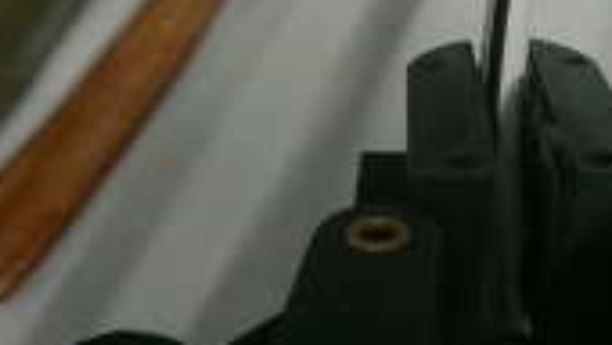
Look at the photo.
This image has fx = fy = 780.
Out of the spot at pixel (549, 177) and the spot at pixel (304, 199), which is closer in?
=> spot at pixel (549, 177)
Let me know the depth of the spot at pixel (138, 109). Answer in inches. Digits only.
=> 5.7
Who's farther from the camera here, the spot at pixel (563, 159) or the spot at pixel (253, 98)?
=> spot at pixel (253, 98)
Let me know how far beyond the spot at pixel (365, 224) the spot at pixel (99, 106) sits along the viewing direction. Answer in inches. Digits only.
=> 2.8
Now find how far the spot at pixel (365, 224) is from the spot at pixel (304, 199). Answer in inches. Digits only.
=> 2.8
